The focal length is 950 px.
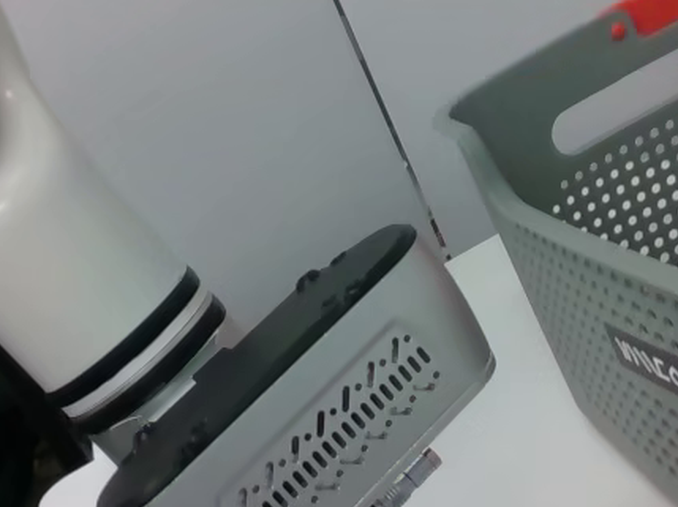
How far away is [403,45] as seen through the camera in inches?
35.12

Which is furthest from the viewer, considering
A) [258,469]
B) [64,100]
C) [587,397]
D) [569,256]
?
[64,100]

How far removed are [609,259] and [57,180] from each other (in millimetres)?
206

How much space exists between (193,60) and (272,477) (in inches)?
25.45

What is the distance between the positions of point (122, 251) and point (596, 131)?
737 mm

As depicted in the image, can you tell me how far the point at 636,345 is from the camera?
1.316 ft

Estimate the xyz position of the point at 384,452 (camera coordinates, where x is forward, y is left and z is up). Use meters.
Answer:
(0.270, -0.013, -0.056)

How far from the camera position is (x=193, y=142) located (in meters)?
0.868

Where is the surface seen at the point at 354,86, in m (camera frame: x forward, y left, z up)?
(0.894, -0.015, 0.156)

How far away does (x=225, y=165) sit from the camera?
88.1 centimetres

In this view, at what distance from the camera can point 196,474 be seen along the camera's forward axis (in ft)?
0.820

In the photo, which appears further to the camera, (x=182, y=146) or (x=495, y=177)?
(x=182, y=146)

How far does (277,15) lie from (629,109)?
358 millimetres

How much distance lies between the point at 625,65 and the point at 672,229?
0.346 feet

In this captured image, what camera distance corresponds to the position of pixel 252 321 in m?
0.926

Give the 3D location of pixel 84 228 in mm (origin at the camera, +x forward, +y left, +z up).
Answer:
(298, 80, 8)

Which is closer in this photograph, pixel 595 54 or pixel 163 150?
pixel 595 54

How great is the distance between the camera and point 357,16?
875mm

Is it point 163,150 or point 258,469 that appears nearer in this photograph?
point 258,469

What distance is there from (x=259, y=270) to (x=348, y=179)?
122mm

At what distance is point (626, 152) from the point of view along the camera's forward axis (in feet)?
1.863

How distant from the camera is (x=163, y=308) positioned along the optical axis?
304 mm

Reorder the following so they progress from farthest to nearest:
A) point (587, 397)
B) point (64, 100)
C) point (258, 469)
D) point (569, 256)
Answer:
point (64, 100)
point (587, 397)
point (569, 256)
point (258, 469)
